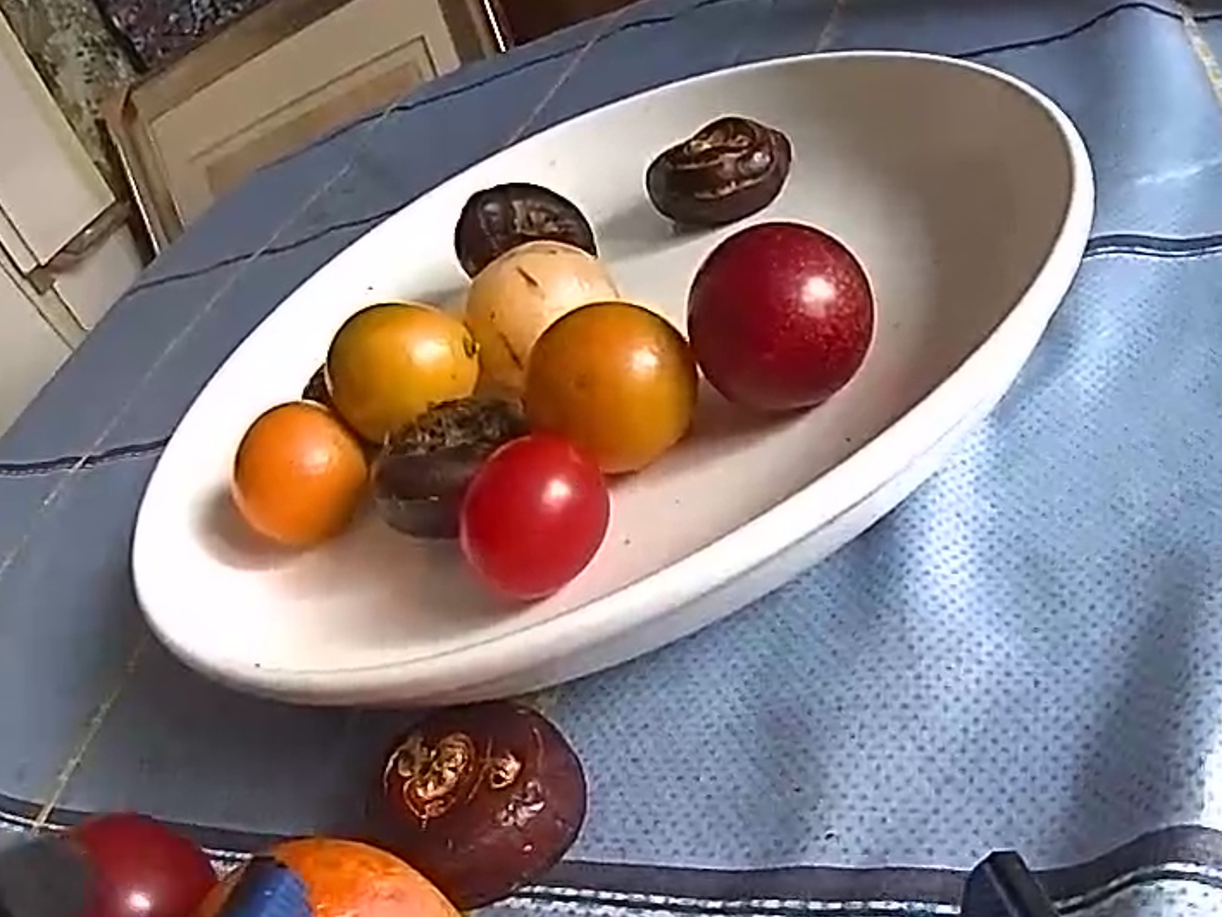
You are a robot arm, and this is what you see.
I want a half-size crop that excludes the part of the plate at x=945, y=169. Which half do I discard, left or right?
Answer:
right
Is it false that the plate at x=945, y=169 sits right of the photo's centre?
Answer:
no
